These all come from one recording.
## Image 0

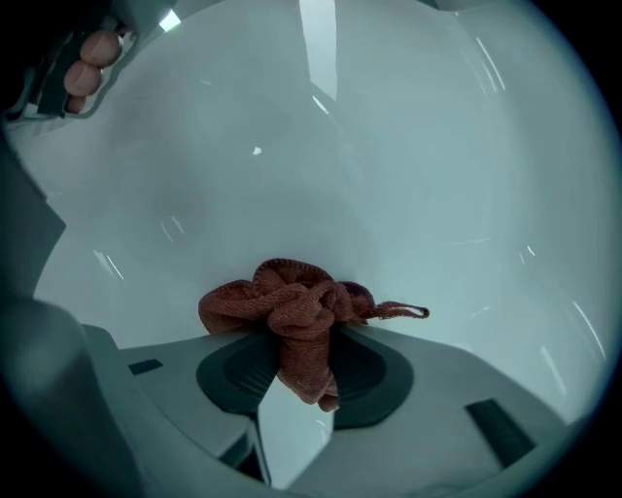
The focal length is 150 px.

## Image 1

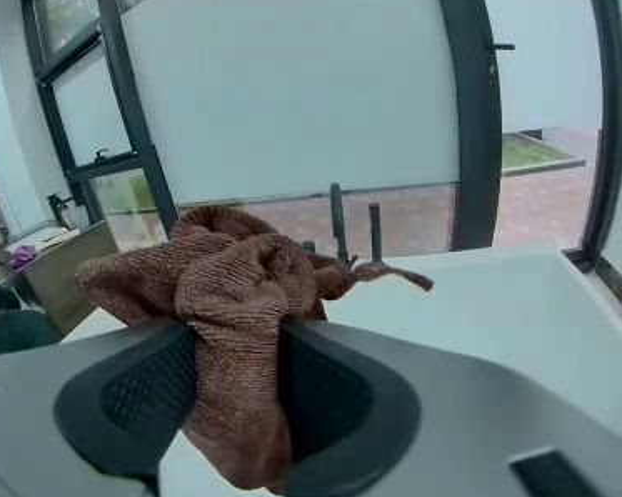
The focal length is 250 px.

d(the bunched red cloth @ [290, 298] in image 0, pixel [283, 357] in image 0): 4.6 cm
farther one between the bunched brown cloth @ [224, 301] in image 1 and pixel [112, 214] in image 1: Pixel [112, 214] in image 1
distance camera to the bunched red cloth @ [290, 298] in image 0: 8.6 cm
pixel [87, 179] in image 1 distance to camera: 122.3 cm
